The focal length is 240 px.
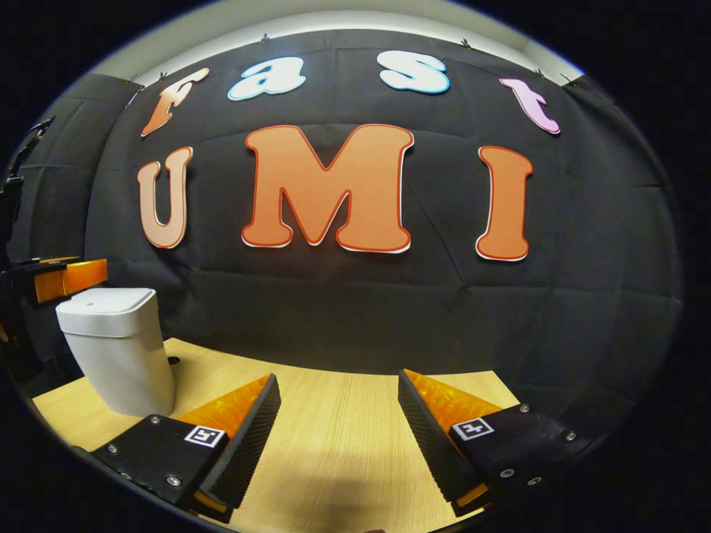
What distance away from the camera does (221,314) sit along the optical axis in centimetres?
54.5

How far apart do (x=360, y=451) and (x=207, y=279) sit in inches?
22.38

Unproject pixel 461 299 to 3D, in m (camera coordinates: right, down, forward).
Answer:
(0.237, 0.080, 0.481)

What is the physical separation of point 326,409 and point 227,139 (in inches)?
29.02

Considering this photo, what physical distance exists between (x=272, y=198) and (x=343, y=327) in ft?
1.184

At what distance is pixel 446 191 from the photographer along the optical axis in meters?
0.431

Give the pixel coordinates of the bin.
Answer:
(114,348)

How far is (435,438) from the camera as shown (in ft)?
0.231

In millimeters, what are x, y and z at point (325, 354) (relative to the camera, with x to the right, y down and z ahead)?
(-71, 251, 550)

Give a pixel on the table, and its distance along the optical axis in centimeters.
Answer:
(336, 414), 40.2 centimeters

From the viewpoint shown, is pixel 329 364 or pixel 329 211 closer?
pixel 329 211

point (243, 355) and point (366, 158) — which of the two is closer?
point (366, 158)

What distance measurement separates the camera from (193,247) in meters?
0.496

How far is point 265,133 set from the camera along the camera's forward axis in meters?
0.425

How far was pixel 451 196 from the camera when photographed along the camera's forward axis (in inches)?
17.03

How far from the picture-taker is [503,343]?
503 mm

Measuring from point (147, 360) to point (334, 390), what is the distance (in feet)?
1.393

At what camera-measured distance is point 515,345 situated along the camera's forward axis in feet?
1.642
